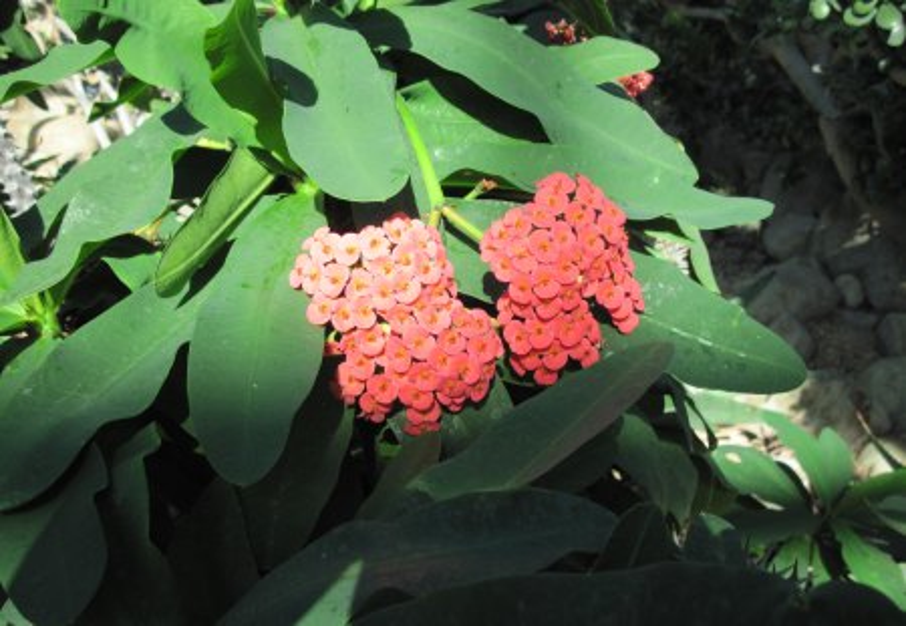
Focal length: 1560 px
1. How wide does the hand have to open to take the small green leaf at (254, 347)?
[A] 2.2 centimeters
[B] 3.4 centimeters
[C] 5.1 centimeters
[C]
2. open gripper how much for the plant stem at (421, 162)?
0.5 centimeters.
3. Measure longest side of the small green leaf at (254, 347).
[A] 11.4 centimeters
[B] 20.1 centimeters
[A]
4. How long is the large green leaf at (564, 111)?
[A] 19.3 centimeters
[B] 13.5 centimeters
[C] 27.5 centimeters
[A]
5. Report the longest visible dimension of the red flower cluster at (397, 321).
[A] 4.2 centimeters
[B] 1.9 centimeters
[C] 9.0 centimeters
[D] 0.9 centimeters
[C]
